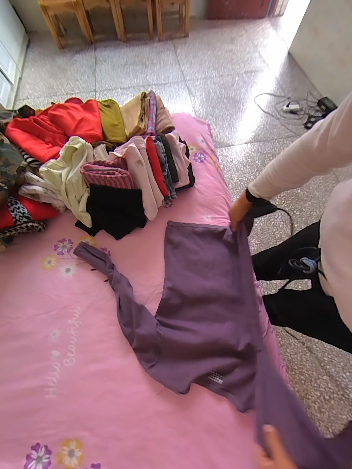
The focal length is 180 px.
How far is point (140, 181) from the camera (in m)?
0.611
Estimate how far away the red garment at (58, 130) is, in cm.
72.4
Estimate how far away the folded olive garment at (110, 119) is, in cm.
78.8
